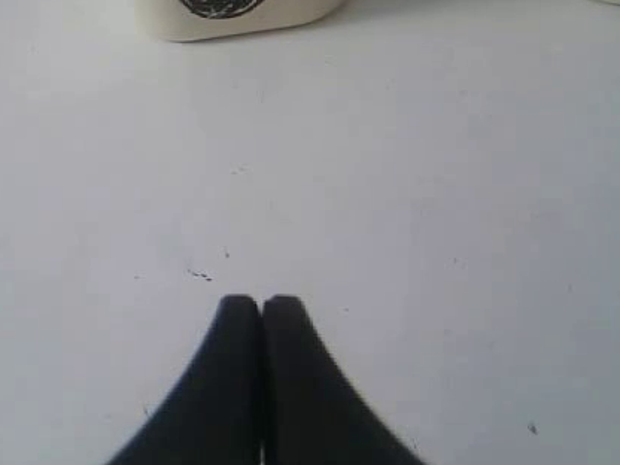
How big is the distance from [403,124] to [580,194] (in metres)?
0.098

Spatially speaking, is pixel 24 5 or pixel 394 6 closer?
pixel 394 6

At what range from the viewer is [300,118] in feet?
1.368

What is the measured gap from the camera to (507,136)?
388 millimetres

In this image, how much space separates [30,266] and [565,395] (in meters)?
0.236

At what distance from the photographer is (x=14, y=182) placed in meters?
0.396

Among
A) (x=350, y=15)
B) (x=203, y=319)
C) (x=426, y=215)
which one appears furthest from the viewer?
(x=350, y=15)

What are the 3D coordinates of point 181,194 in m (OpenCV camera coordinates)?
(-0.067, -0.019, 0.376)

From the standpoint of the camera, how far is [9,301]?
33.0 cm

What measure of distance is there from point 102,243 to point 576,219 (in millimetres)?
219

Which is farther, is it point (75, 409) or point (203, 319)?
point (203, 319)

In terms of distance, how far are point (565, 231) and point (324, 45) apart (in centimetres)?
21.2

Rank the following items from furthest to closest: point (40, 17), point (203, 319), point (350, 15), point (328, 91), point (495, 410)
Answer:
1. point (40, 17)
2. point (350, 15)
3. point (328, 91)
4. point (203, 319)
5. point (495, 410)

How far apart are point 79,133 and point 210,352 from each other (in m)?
0.360

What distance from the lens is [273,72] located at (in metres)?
0.457

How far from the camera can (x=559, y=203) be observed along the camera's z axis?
1.143 ft

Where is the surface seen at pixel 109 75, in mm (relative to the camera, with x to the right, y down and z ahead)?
(-134, -105, 476)

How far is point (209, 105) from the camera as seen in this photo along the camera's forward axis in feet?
1.432

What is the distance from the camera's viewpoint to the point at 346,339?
30.0 cm

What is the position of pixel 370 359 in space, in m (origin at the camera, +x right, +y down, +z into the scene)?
(0.023, 0.048, 0.292)

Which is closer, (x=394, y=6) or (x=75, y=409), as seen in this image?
(x=75, y=409)

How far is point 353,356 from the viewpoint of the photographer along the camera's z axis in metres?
0.294

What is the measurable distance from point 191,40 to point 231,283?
0.234 metres
